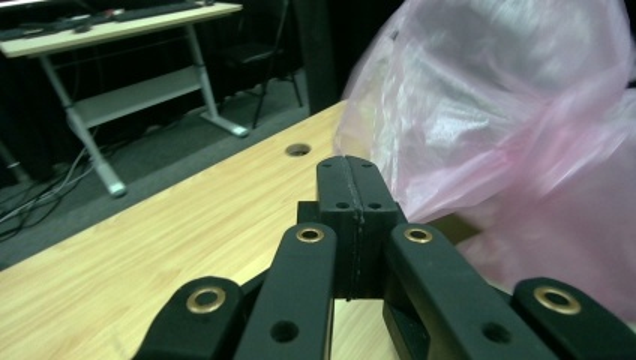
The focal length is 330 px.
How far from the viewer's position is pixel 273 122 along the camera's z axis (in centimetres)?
218.5

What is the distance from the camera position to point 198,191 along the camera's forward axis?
544mm

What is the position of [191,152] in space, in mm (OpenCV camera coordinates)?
(-759, -169, 1948)

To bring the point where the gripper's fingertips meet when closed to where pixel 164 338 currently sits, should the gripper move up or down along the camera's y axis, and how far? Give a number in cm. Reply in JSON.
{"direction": "down", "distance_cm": 1.7}

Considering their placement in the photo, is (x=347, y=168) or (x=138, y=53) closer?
(x=347, y=168)

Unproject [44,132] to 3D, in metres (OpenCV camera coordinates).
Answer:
(-1.486, -0.259, 1.752)

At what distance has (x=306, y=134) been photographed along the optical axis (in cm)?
67.9

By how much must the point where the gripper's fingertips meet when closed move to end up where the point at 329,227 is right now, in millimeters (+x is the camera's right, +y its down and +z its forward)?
(-7, 5, -28)

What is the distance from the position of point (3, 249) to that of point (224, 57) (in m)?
1.445

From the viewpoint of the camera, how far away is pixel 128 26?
4.696ft

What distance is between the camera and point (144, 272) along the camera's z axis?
41.4 cm

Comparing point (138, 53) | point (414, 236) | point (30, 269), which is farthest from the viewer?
point (138, 53)

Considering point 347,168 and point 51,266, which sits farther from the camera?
point 51,266

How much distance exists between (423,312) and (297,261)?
0.026m

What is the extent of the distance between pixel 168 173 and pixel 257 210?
1485mm

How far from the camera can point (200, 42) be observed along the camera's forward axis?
2055mm

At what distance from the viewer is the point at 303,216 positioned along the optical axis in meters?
0.096

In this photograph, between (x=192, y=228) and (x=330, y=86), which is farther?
(x=330, y=86)

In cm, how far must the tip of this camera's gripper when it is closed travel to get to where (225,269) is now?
33.7

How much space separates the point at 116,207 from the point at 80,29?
2.640ft

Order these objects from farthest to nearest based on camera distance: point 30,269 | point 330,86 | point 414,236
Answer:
point 330,86 > point 30,269 > point 414,236

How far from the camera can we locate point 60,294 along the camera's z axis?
39.3 centimetres

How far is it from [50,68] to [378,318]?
1883 mm

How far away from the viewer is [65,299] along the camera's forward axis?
38.7cm

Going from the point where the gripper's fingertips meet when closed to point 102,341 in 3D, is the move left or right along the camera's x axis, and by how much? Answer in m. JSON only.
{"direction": "left", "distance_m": 0.237}

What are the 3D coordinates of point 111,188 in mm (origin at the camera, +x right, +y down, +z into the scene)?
(-1049, 40, 1645)

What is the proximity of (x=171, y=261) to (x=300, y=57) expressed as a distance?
93.76 inches
